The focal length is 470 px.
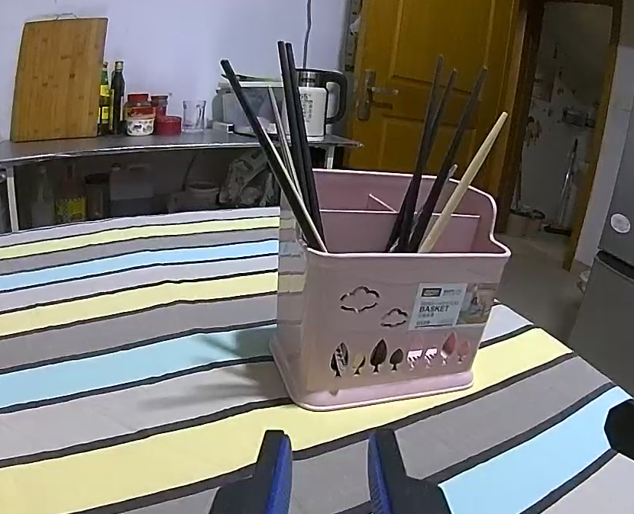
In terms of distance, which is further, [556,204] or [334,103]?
[556,204]

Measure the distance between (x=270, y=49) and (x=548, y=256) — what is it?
242.2 cm

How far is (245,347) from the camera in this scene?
366mm

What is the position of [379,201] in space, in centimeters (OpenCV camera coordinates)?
(4.6, -4.2, 34.8)

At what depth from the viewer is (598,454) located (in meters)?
0.27

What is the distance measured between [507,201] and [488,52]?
1.75 m

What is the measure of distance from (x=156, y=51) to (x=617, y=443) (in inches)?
70.93

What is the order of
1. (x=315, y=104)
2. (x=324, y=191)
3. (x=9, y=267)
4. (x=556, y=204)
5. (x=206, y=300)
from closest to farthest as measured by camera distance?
1. (x=324, y=191)
2. (x=206, y=300)
3. (x=9, y=267)
4. (x=315, y=104)
5. (x=556, y=204)

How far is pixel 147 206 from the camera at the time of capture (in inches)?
64.28

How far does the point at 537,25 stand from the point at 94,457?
12.500 ft

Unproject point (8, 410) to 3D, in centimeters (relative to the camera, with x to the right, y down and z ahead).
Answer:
(-21.4, 9.7, 25.9)

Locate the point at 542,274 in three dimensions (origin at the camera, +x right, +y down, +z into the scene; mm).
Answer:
(1422, 81, 2727)

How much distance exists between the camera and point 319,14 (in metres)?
1.80

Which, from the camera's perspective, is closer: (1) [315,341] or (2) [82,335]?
(1) [315,341]

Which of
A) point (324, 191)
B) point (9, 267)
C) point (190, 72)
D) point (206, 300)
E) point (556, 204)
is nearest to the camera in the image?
point (324, 191)

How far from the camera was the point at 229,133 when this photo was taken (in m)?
1.60

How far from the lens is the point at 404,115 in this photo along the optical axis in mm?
1746

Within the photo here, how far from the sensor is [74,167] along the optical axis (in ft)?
4.74

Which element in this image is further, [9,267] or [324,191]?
[9,267]

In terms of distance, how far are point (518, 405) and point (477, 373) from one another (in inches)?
1.84

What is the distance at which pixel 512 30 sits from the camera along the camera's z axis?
1864 millimetres

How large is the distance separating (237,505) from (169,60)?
1794 millimetres

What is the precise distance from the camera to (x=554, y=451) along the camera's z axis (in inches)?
10.81
